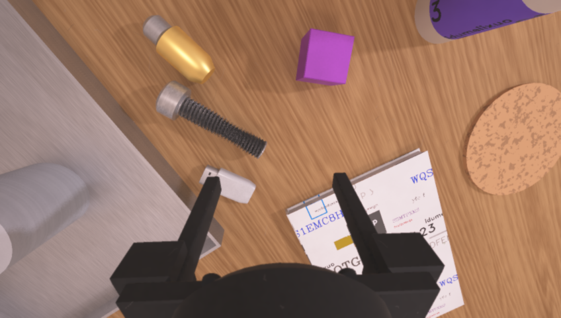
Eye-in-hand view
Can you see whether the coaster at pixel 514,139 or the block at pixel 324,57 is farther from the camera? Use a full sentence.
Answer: Between the coaster at pixel 514,139 and the block at pixel 324,57, the one lying at greater depth is the coaster.
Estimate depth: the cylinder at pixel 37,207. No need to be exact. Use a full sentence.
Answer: The camera sees the cylinder at pixel 37,207 at a depth of 13 centimetres.
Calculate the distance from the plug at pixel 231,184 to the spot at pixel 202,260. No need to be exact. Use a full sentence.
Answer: The direct distance between the plug at pixel 231,184 and the spot at pixel 202,260 works out to 8 centimetres.
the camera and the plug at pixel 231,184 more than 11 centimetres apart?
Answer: yep
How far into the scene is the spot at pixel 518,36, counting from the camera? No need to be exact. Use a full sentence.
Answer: The distance between the lens and the spot at pixel 518,36 is 18 centimetres.
